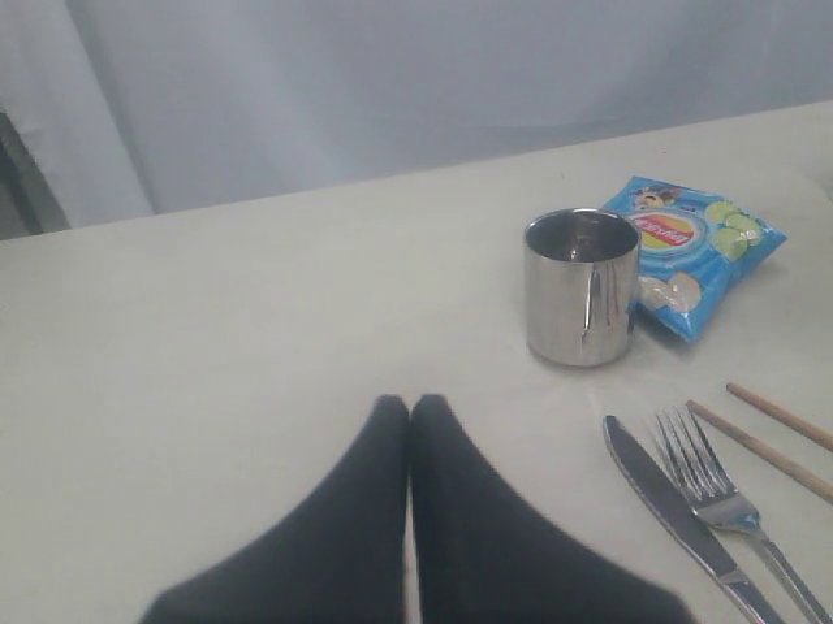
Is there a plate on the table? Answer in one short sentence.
No, there is no plate in view.

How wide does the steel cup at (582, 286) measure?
About 0.060 m, judging by the image.

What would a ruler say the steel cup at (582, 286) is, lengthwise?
Approximately 0.094 m.

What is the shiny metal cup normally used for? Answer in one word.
Drinking

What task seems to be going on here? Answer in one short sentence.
A gripper seems to be getting ready to handle the items on a table.

